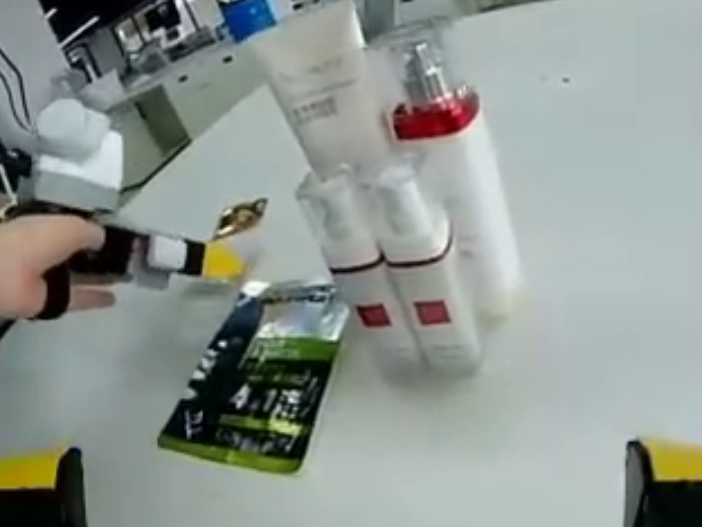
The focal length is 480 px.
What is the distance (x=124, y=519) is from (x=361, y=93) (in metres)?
0.281

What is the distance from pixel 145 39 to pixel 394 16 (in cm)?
443.2

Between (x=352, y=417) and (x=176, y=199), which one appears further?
(x=176, y=199)

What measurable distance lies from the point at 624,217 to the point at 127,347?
16.51 inches

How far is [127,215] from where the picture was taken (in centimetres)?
70.9

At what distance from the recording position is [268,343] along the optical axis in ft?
1.051

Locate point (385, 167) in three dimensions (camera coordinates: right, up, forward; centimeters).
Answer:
(1.5, 4.1, 19.8)

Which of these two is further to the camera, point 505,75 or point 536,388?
point 505,75

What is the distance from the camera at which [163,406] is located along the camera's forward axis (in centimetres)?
31.1

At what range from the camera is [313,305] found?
336 millimetres

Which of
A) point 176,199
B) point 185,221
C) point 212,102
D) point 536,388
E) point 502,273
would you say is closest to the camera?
point 536,388

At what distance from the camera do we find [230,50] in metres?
2.573

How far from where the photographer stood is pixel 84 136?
0.271 m

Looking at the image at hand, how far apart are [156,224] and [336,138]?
0.464 meters

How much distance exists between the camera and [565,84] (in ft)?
1.605

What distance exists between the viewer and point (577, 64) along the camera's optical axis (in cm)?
52.7

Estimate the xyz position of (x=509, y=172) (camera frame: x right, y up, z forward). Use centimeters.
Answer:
(13.6, 7.7, 38.4)

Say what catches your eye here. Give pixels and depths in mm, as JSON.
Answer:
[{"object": "red collar", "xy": [435, 120], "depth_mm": 203}, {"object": "tall tube", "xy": [320, 75], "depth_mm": 216}]
